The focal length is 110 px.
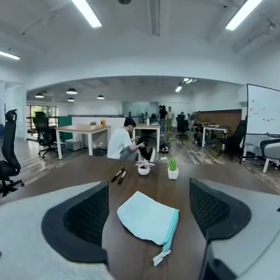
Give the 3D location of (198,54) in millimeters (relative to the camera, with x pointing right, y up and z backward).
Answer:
(1559, 2299, -2253)

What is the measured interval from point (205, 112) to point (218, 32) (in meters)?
3.898

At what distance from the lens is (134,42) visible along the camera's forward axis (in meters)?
2.412

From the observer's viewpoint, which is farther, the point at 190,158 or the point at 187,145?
the point at 187,145

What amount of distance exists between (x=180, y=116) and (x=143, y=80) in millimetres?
2522

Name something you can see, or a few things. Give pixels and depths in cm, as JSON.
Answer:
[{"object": "pouch", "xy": [149, 218], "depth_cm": 31.5}]

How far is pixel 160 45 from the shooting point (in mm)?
2346

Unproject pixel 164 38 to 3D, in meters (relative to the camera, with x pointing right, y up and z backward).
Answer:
(0.623, 2.772, -2.268)

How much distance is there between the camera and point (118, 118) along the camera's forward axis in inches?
116.98

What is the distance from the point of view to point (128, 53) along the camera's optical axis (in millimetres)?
2512

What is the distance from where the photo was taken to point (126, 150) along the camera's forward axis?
1907mm

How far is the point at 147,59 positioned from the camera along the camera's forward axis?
2.494 m

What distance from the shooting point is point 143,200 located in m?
0.364

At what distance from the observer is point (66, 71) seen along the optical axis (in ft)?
9.407

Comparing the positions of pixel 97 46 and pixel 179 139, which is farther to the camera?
pixel 179 139

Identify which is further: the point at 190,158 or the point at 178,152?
the point at 178,152

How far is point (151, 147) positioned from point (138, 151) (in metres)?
1.519

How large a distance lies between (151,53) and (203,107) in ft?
12.553
